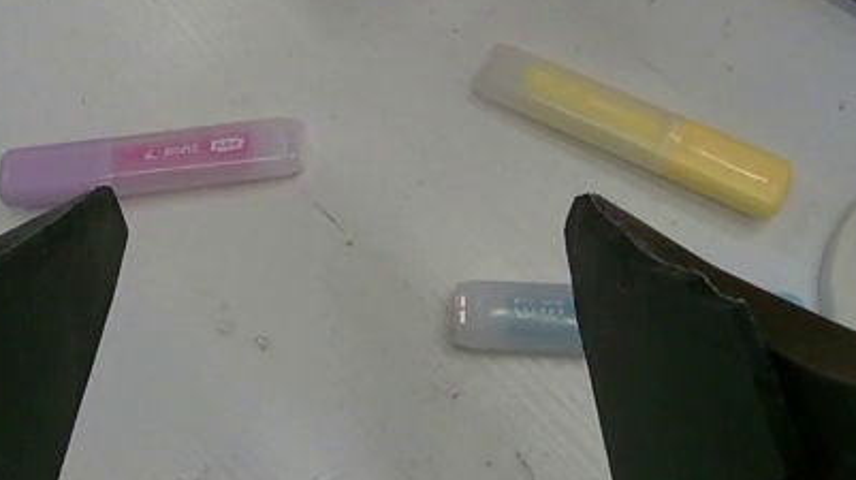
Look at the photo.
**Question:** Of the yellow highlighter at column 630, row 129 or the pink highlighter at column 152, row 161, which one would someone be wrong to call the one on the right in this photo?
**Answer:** The pink highlighter.

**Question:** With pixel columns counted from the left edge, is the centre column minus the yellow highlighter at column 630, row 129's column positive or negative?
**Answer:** Negative.

